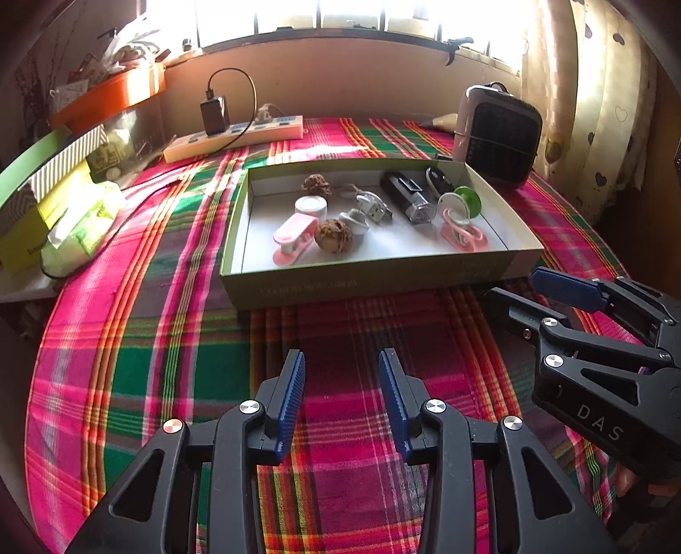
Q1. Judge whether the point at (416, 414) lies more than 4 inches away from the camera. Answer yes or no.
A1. no

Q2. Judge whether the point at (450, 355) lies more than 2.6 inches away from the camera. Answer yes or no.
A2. yes

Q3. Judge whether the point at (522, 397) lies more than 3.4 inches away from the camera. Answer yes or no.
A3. yes

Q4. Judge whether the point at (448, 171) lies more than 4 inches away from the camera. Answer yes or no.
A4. yes

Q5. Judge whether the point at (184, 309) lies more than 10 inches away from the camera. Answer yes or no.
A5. no

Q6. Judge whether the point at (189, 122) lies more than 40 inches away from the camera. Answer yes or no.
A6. no

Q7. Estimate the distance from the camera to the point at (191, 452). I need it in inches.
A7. 2.4

